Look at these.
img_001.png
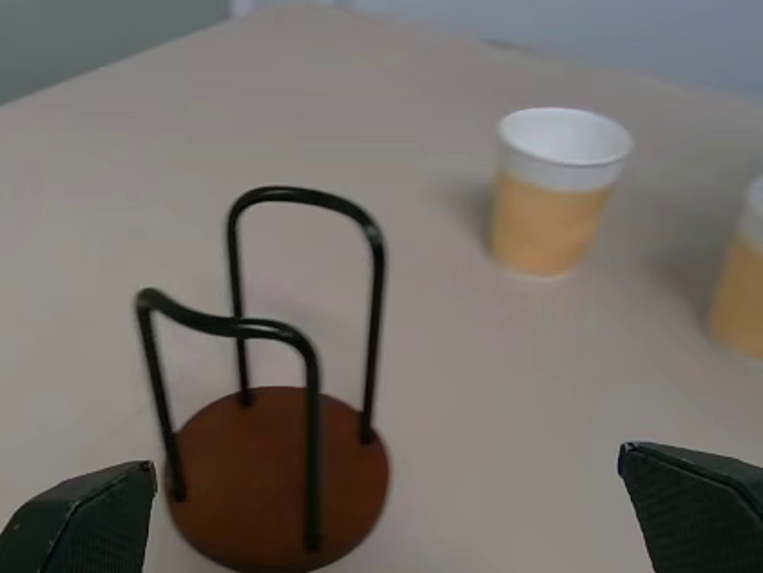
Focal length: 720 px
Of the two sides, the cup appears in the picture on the right.
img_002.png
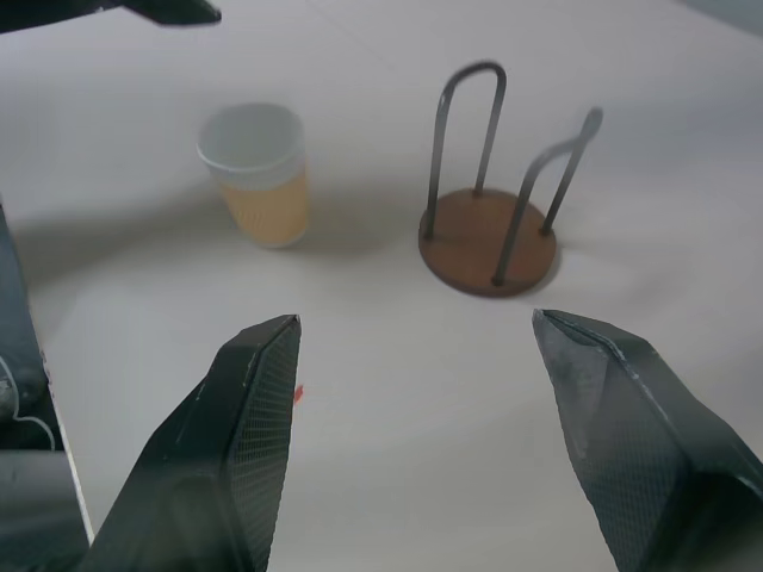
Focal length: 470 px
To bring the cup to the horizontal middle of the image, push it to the right.
